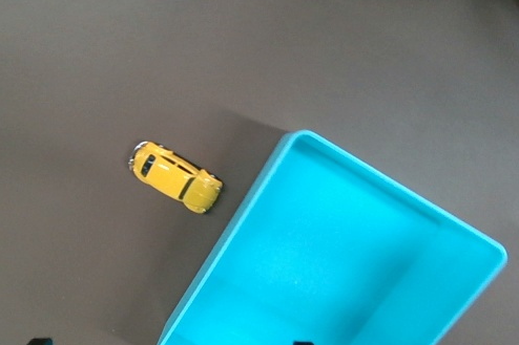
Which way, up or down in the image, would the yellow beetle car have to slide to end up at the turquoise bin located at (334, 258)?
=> down
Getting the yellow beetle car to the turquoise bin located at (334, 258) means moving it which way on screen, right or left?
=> right
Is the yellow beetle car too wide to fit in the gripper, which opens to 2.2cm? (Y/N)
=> Y
